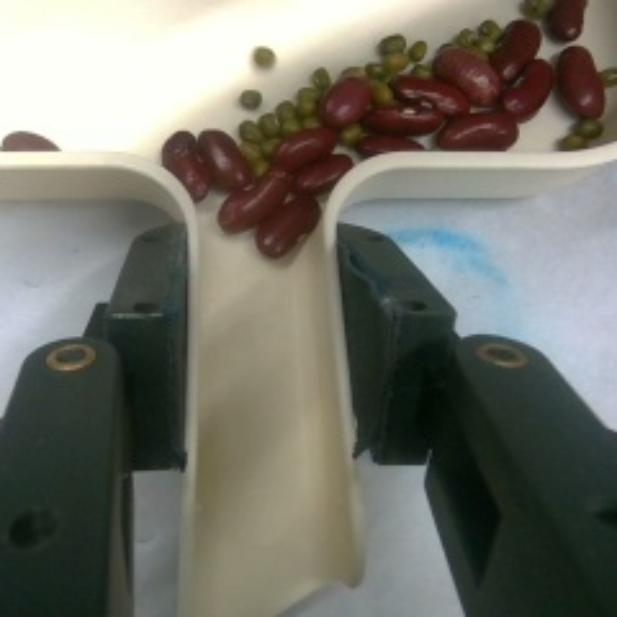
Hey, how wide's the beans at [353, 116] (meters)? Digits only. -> 0.011
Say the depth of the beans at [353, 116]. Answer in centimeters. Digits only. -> 10.5
